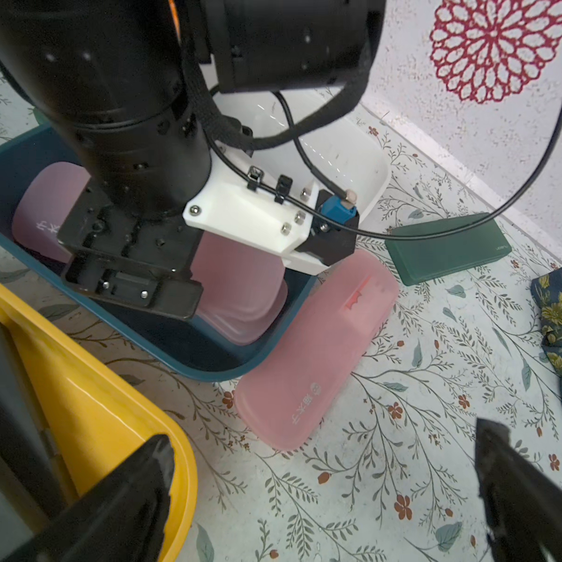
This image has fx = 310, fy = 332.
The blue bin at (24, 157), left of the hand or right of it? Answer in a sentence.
In this image, the blue bin at (24, 157) sits on the gripper's left.
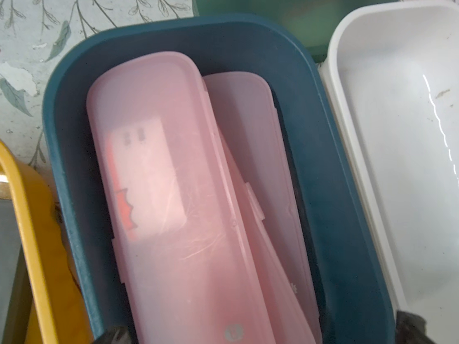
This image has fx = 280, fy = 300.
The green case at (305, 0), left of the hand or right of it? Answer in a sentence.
In this image, the green case at (305, 0) sits on the gripper's right.
